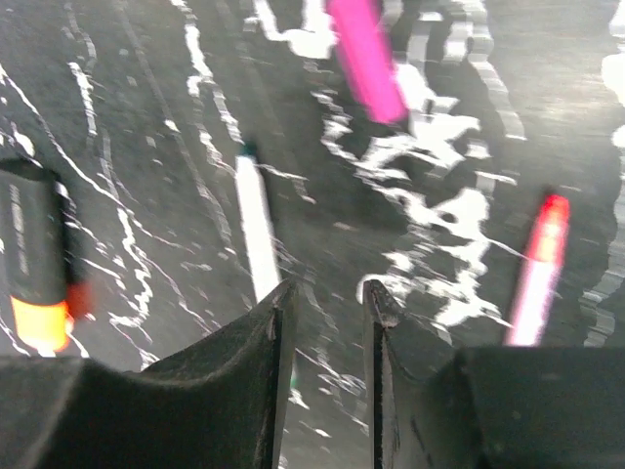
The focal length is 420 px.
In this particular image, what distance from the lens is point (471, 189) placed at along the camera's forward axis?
15.3cm

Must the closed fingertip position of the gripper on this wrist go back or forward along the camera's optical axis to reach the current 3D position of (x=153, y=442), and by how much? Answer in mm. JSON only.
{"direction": "back", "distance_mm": 96}

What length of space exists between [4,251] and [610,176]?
10.25 inches

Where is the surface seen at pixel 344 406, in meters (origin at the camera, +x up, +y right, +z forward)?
(-0.100, 0.019, 0.243)

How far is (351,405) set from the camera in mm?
241

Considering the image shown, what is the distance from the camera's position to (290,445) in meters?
0.28

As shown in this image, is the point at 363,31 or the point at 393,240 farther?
the point at 393,240

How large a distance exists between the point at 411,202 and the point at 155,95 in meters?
0.10

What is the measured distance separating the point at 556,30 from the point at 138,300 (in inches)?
8.58

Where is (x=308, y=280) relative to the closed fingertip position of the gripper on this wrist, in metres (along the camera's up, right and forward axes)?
(-0.002, -0.007, 0.047)

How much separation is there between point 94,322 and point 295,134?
0.17 meters

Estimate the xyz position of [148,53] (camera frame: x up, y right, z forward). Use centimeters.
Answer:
(6.3, -5.7, 15.4)

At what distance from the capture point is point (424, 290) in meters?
0.18

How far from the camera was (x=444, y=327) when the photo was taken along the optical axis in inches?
7.61

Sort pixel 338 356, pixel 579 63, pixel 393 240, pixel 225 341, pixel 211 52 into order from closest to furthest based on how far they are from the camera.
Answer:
pixel 225 341, pixel 579 63, pixel 211 52, pixel 393 240, pixel 338 356

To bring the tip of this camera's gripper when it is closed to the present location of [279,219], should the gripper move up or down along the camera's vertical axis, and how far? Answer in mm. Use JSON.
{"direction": "up", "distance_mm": 25}

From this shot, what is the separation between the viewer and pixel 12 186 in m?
0.19

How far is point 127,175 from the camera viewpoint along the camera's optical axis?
0.608 ft

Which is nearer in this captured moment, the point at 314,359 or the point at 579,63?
the point at 579,63

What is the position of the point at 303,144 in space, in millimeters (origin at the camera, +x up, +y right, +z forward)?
(34, -3, 159)

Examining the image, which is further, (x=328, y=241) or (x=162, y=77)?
(x=328, y=241)

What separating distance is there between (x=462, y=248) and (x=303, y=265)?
2.73 inches

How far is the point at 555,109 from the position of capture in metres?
0.13

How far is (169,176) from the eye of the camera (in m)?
0.18

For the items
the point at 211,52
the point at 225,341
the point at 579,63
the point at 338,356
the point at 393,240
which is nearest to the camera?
the point at 225,341

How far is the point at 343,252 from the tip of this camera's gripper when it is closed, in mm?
36

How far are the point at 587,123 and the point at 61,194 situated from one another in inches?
8.45
